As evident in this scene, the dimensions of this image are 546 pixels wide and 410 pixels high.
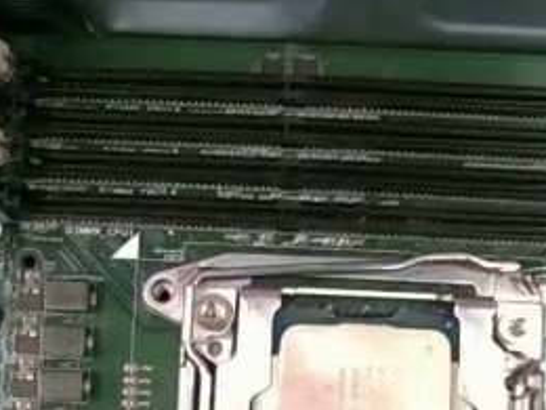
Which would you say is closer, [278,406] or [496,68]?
[278,406]

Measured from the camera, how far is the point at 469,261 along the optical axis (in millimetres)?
197

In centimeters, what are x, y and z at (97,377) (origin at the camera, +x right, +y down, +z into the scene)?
(-4.1, 4.0, 18.9)

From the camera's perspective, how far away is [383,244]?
7.82 inches

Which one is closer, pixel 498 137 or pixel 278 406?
pixel 278 406

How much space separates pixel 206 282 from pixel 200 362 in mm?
19

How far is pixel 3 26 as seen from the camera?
208 millimetres

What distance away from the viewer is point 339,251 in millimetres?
198

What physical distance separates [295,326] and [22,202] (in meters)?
0.069

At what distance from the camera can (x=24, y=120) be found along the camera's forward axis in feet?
0.638

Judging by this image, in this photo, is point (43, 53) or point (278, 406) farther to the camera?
point (43, 53)

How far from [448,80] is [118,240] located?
0.287 ft

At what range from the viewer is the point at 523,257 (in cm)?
20.0

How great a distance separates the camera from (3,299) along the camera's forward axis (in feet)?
0.632

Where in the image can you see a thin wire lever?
[358, 268]

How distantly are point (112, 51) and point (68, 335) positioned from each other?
70 millimetres

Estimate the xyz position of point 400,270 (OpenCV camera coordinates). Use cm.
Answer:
(3.0, 1.5, 19.6)

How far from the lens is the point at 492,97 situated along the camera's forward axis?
20.6 cm
